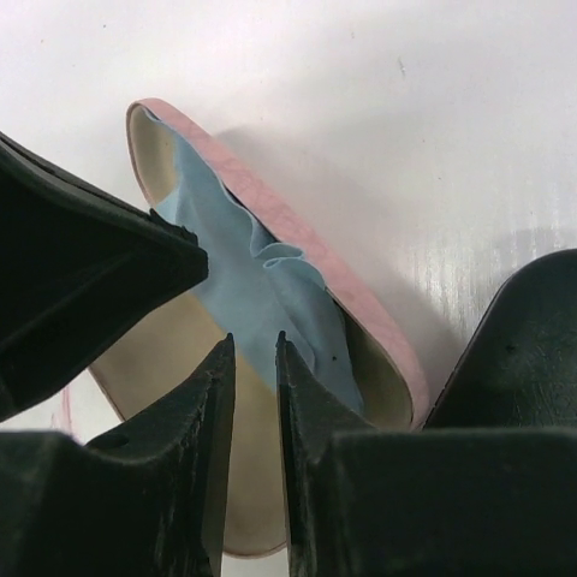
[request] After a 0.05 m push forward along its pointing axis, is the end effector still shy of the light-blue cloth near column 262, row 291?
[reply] No
